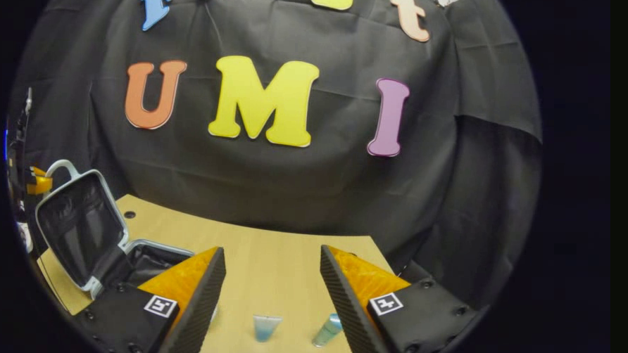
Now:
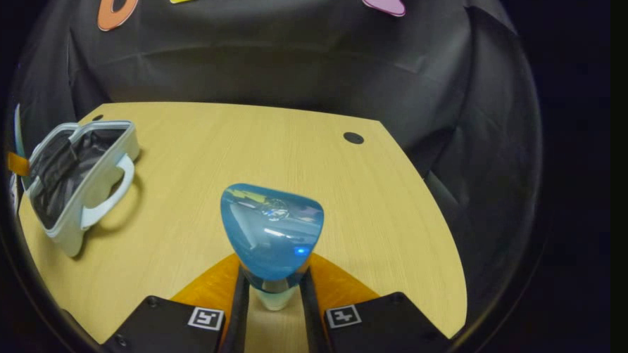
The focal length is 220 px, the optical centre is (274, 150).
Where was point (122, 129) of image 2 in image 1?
[184, 255]
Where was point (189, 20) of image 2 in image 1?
[226, 155]
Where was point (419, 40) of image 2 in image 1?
[407, 170]
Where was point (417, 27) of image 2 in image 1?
[408, 156]
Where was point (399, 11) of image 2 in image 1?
[395, 151]
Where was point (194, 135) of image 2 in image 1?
[237, 260]
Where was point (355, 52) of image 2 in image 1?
[356, 190]
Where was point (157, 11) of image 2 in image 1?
[194, 134]
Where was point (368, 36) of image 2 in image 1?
[368, 176]
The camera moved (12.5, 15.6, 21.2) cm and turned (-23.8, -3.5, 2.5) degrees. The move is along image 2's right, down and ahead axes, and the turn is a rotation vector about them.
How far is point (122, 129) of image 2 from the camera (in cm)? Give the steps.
Same point in image 1: (184, 255)
Lens distortion: too large to triangulate
Estimated depth ≈ 39.0 cm
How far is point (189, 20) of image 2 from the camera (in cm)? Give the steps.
Same point in image 1: (226, 155)
Lens distortion: too large to triangulate
Estimated depth ≈ 51.2 cm
